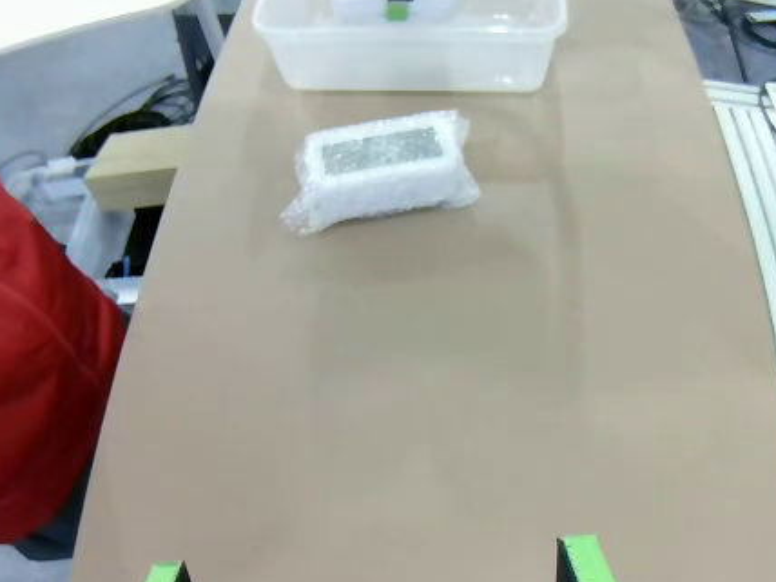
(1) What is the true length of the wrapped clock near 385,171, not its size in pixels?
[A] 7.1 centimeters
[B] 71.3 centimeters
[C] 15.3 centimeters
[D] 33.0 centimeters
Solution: C
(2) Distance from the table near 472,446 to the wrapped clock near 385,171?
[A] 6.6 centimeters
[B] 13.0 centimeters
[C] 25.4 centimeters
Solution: C
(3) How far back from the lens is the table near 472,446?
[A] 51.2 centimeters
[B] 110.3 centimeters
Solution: A
